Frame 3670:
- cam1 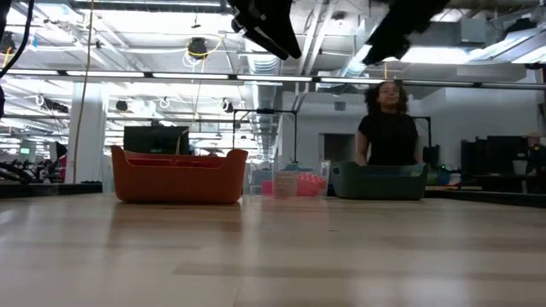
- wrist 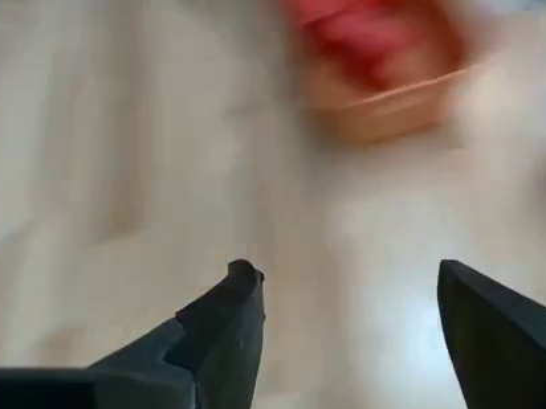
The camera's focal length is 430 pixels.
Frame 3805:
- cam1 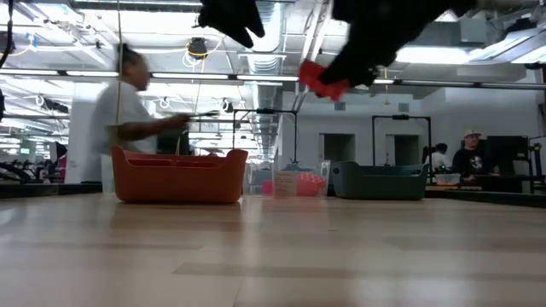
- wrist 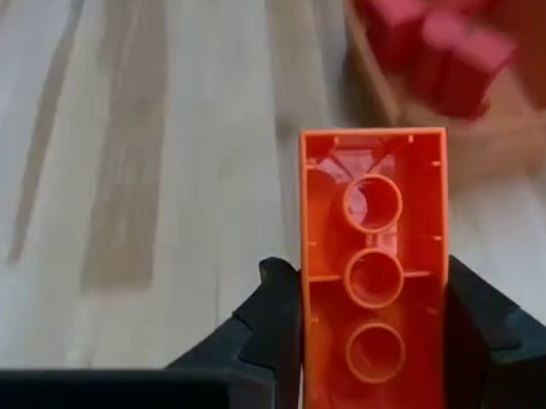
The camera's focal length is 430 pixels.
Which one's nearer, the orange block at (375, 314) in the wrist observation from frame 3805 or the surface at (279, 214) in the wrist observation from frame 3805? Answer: the orange block at (375, 314) in the wrist observation from frame 3805
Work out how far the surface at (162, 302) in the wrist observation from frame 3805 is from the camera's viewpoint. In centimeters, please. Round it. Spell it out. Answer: twenty-seven centimetres
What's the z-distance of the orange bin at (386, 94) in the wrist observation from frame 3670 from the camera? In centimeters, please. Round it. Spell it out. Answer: thirty-one centimetres
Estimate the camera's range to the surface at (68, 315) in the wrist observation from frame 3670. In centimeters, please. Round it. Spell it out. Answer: thirty-six centimetres
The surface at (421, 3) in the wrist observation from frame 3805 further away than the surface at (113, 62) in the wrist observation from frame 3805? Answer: no
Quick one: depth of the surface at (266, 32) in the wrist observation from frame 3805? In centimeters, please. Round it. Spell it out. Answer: thirty-eight centimetres
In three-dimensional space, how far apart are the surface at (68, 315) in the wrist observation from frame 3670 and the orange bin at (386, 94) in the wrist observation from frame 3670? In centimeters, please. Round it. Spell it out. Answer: thirty-one centimetres
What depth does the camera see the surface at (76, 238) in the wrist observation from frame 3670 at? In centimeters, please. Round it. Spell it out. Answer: forty centimetres
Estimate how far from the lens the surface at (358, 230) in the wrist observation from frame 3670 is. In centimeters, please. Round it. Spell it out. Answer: thirty-five centimetres
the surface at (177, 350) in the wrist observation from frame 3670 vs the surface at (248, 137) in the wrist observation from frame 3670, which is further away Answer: the surface at (248, 137) in the wrist observation from frame 3670
